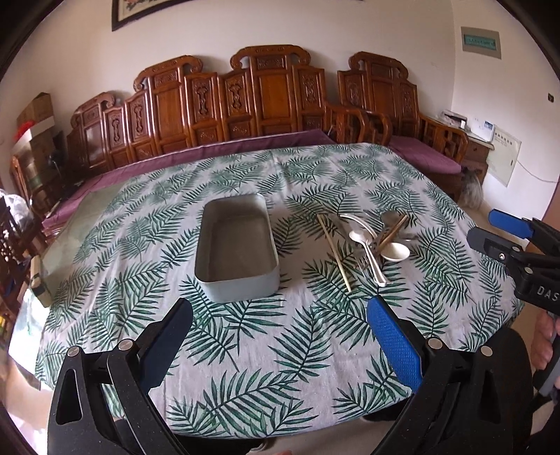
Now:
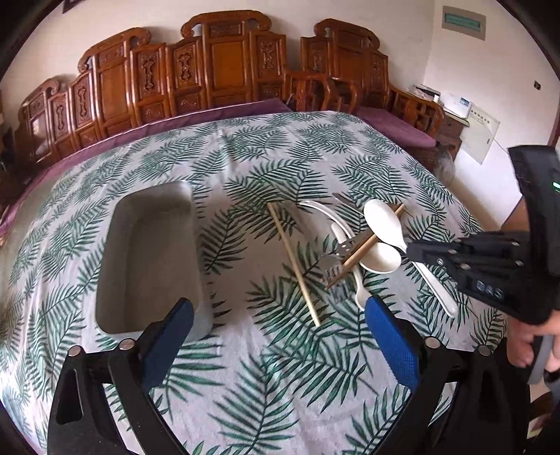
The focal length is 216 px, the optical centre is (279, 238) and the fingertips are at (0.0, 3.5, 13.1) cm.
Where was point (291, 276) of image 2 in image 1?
[332, 260]
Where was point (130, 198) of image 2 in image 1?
[215, 203]
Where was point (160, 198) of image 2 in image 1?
[238, 205]
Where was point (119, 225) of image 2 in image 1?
[206, 221]
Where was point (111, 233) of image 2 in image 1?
[202, 226]
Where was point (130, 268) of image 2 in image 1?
[213, 252]
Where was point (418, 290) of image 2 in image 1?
[424, 277]
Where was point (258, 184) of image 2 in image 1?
[309, 202]
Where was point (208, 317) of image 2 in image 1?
[276, 281]
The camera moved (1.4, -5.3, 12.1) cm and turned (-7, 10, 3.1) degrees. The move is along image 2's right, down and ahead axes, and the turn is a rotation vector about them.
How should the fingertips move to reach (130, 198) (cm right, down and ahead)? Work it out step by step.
Match in image 1: (215, 203)
Lens distortion: too large to triangulate
Estimated depth ≈ 25.5 cm
Right of the camera ≈ -21.8 cm
Down from the camera ≈ -5.7 cm
From the fingertips = (right, down, depth) − fingertips = (-21.8, -5.7, 25.5) − (0.0, 3.5, 13.1) = (-21.8, -9.2, 12.4) cm
Between the fingers? no
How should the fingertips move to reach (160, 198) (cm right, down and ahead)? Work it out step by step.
Match in image 1: (238, 205)
Lens distortion: too large to triangulate
Estimated depth ≈ 27.8 cm
Right of the camera ≈ -17.5 cm
Down from the camera ≈ -5.9 cm
From the fingertips = (right, down, depth) − fingertips = (-17.5, -5.9, 27.8) − (0.0, 3.5, 13.1) = (-17.5, -9.4, 14.7) cm
Between the fingers? no
